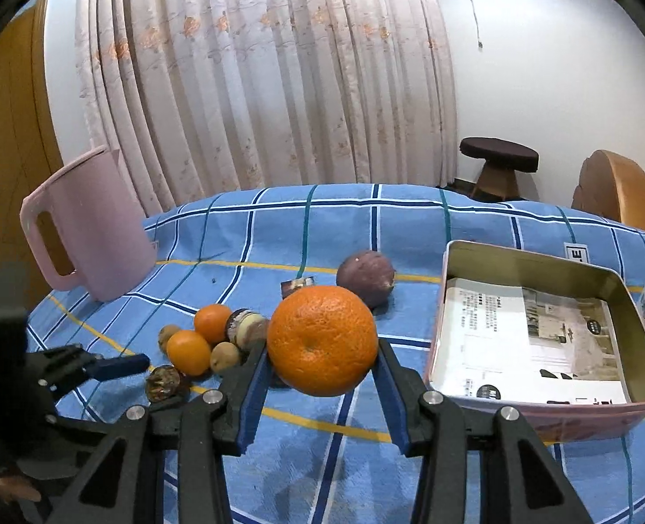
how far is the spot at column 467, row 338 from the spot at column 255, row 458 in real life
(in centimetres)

17.9

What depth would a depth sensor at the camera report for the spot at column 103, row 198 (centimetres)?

27.3

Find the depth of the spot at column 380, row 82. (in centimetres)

130.3

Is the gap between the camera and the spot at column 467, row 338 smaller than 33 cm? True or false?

true

